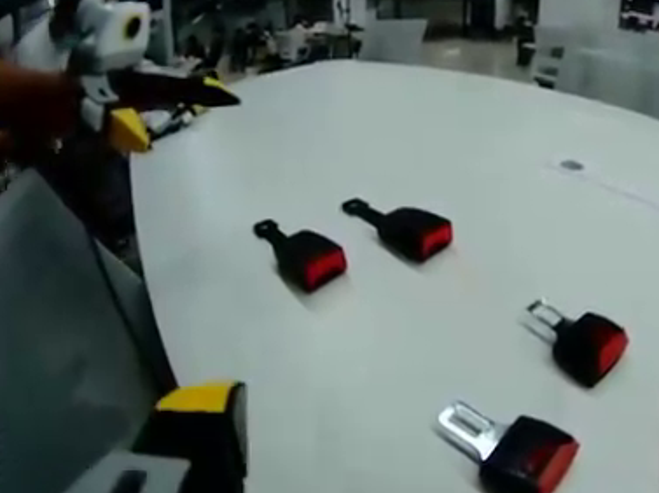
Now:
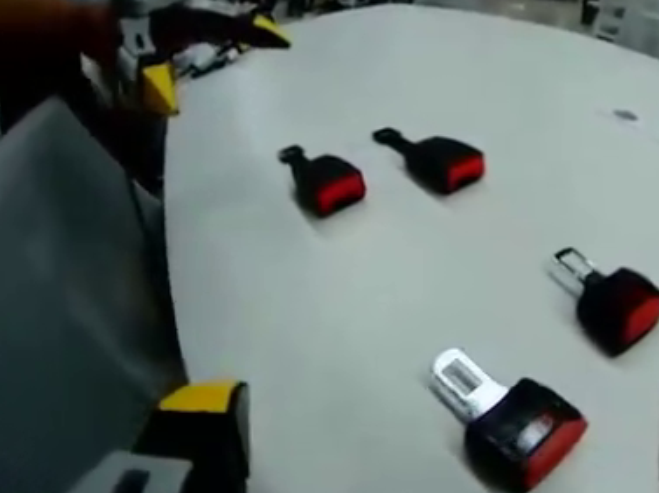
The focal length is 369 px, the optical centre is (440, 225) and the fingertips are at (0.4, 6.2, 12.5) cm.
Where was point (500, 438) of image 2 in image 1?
[513, 466]
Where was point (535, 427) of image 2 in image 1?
[540, 453]
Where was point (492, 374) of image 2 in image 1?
[490, 418]
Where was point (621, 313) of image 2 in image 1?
[592, 351]
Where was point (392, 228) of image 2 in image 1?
[376, 298]
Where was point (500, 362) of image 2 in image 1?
[495, 406]
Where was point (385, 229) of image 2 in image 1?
[370, 300]
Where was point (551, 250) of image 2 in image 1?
[522, 305]
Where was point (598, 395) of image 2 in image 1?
[582, 421]
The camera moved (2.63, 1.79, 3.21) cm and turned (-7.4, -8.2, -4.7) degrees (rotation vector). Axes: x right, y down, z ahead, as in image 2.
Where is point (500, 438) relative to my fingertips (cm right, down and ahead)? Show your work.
Match in image 1: (513, 466)
Lens distortion: noticeable, but triangulation still works here
Without the rotation = (513, 466) rotated by (7.4, 8.2, 4.7) degrees = (545, 417)
Shift in x = 545 - 500 = 45 px
Pixels from centre = 545 - 440 = 105 px
Depth = (focal length · move right - pixels from centre · move ahead) / shift = (369 · 2.63 - 105 · 3.21) / 45 = (970.47 - 337.05) / 45 = 633.42 / 45 = 14.1 cm
Right of the camera ≈ 2.6 cm
Down from the camera ≈ 9.4 cm
From the fingertips = (right, down, depth) - fingertips = (2.6, 9.4, 14.1) - (0.4, 6.2, 12.5) = (2.2, 3.2, 1.6) cm
Between the fingers? no
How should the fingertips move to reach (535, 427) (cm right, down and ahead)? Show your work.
Match in image 1: (540, 453)
Lens distortion: noticeable, but triangulation still works here
Without the rotation = (540, 453) rotated by (7.4, 8.2, 4.7) degrees = (573, 409)
Shift in x = 573 - 535 = 38 px
Pixels from centre = 573 - 440 = 133 px
Depth = (focal length · move right - pixels from centre · move ahead) / shift = (369 · 2.63 - 133 · 3.21) / 38 = (970.47 - 426.93) / 38 = 543.54 / 38 = 14.3 cm
Right of the camera ≈ 4.3 cm
Down from the camera ≈ 9.1 cm
From the fingertips = (right, down, depth) - fingertips = (4.3, 9.1, 14.3) - (0.4, 6.2, 12.5) = (3.9, 2.9, 1.8) cm
Between the fingers? no
